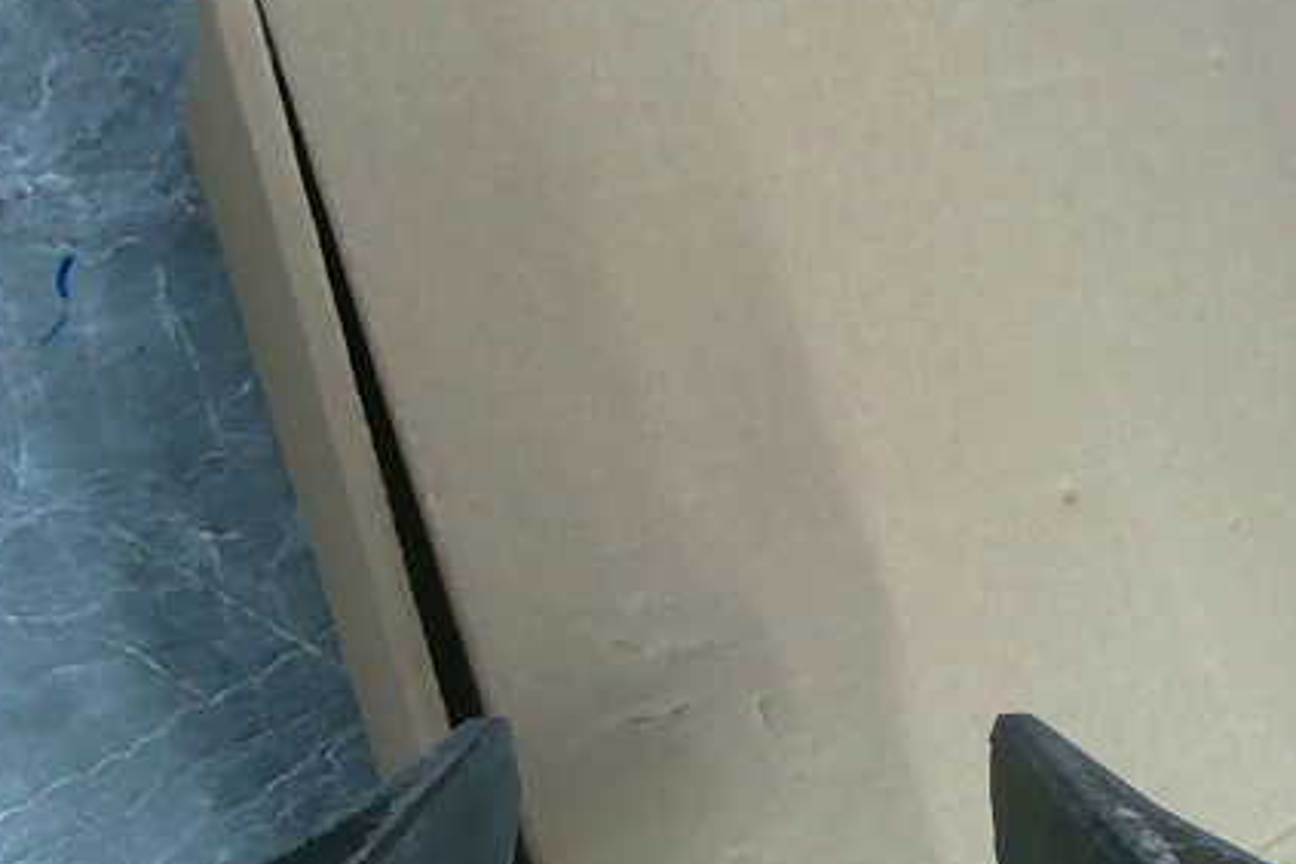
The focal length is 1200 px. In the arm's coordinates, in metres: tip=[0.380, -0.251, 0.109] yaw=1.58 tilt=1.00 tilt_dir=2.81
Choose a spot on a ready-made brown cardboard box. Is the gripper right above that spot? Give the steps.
Ready-made brown cardboard box: at (822, 338)
Spot straight below the gripper: (680, 734)
Gap right in the image ≈ 0.025 m
Gap up in the image ≈ 0.058 m
Image right, in the arm's axes = (cos(yaw), sin(yaw)) = (cos(1.58), sin(1.58)) = (-0.009, 1.000)
Image up, in the arm's axes = (-sin(yaw), cos(yaw)) = (-1.000, -0.009)
Move = gap right * image right + gap up * image up = 0.025 * (-0.009, 1.000) + 0.058 * (-1.000, -0.009) = (-0.058, 0.024) m
Goal = tip + move = (0.380, -0.251) + (-0.058, 0.024) = (0.322, -0.227) m
Length of the move = sqrt((-0.058)^2 + 0.024^2) = 0.063 m
Lined up (within 0.02 m)? 0.063 >= 0.02, so no
